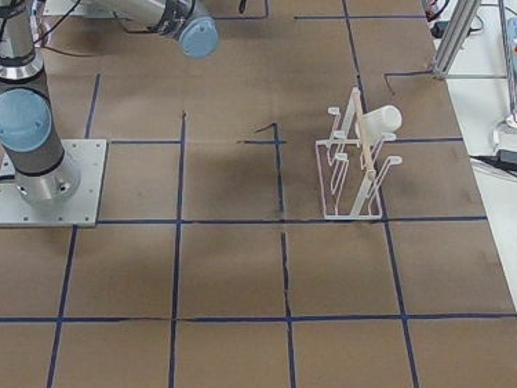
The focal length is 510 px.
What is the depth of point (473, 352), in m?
1.02
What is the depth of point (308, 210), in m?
1.19
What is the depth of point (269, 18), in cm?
154.2
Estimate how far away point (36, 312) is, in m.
1.07
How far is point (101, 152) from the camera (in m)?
1.27
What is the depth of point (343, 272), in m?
1.11
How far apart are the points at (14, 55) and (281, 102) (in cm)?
66.6
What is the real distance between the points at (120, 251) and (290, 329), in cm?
41.4
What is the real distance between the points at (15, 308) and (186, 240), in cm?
39.1
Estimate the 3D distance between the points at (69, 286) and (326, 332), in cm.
55.5
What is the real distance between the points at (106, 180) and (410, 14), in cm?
104.8
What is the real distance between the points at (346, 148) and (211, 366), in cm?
65.0
